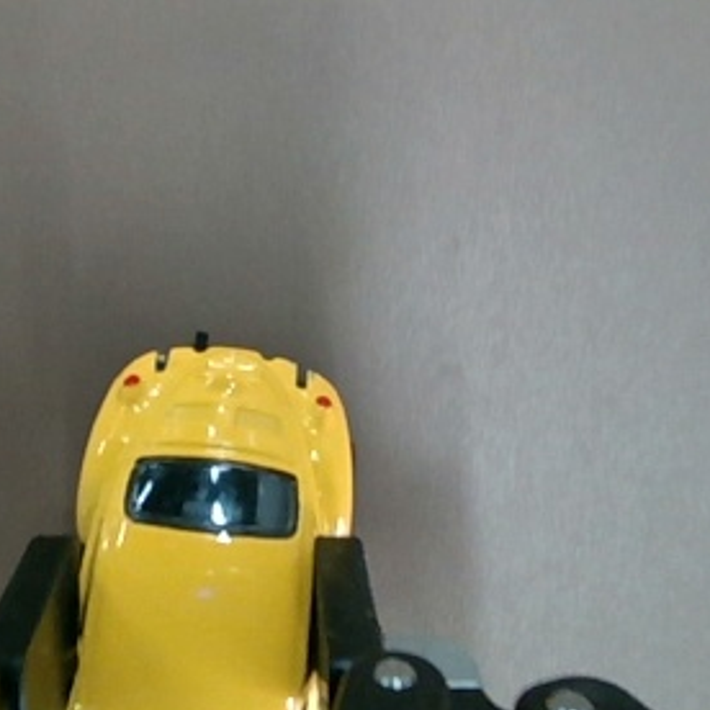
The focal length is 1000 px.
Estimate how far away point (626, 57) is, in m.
0.19
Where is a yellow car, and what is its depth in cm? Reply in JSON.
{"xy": [214, 472], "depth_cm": 14.6}
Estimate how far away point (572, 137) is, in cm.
18.8
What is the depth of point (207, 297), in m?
0.19
